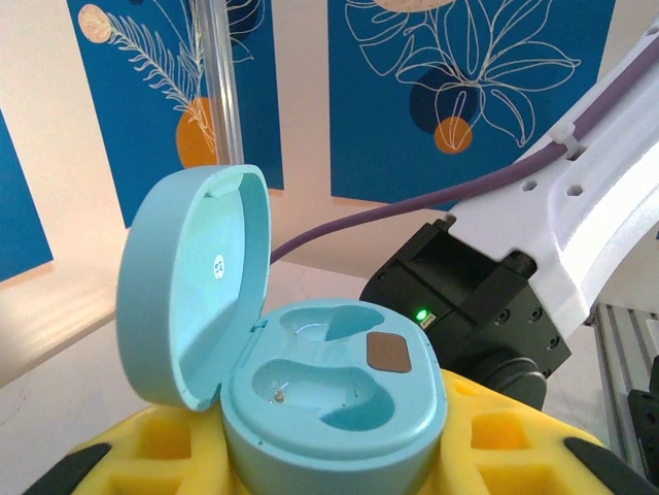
A string stretched from the spot at pixel (x=279, y=394) to the light blue charging case seen at (x=340, y=414) would measure 1.1 cm.
The z-distance from the camera to the spot at pixel (x=511, y=55) is 59.4 cm.
In the real scene, the spot at pixel (x=33, y=262) and the spot at pixel (x=29, y=356) are separated by 13.6 cm, point to point.
